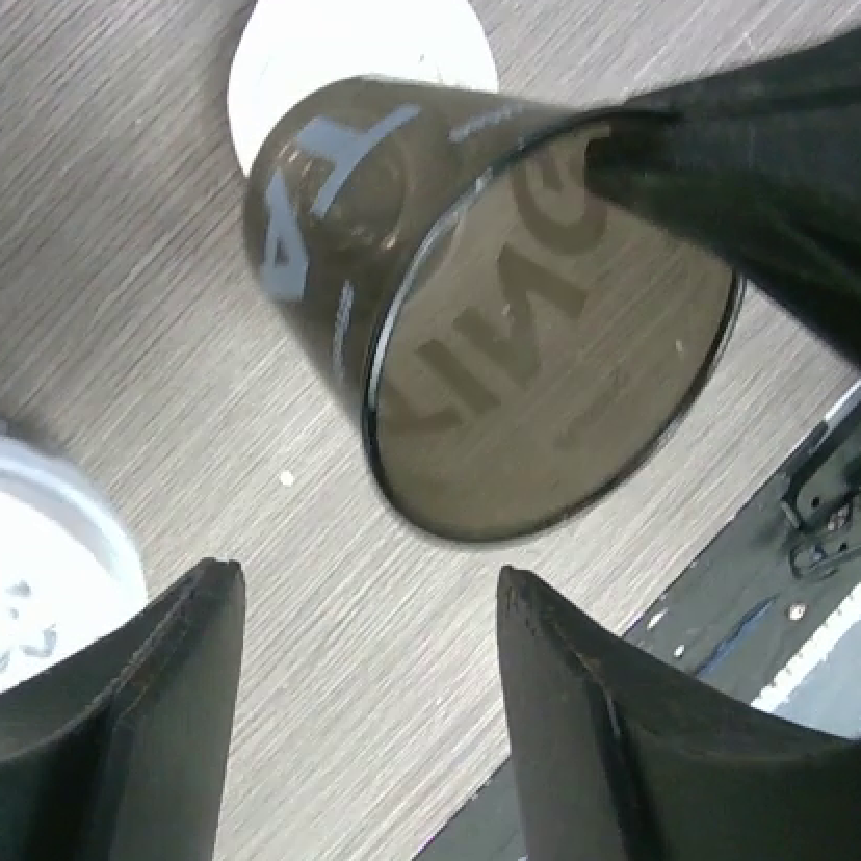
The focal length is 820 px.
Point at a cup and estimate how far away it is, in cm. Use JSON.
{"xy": [516, 335], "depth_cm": 18.4}
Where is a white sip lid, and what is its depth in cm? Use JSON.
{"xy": [323, 28], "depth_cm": 26.8}
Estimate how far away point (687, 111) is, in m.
0.132
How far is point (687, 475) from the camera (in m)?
0.390
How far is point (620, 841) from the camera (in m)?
0.078
